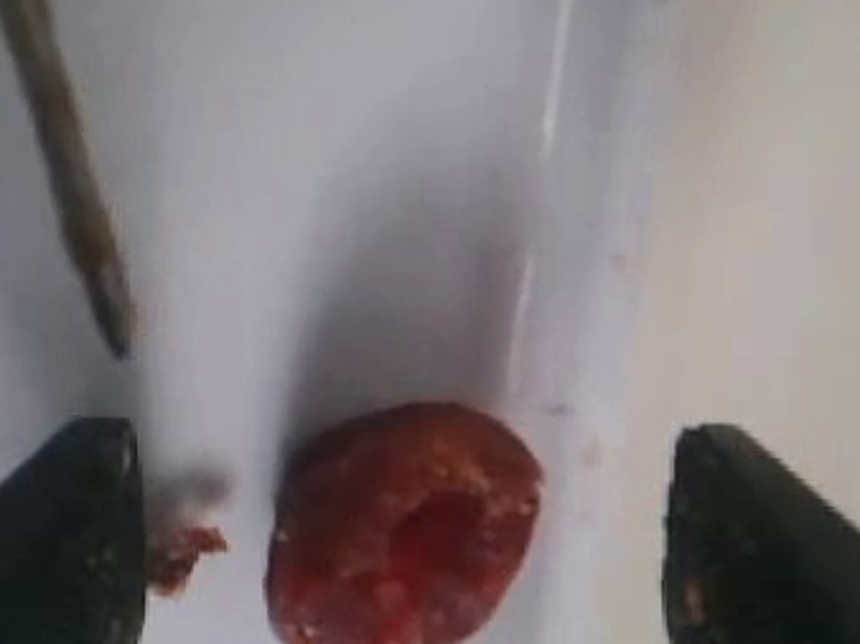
> What's the camera's distance to the small red crumb at <184, 553>?
(A) 29 cm
(B) 13 cm
(C) 6 cm
(D) 3 cm
B
> For the gripper to line up with the small red crumb at <184, 553>, what vertical move in the gripper's frame is needed, in cm? Round it.
1 cm down
> Checking alignment with the small red crumb at <184, 553>: does the arm go left or right?
(A) right
(B) left
B
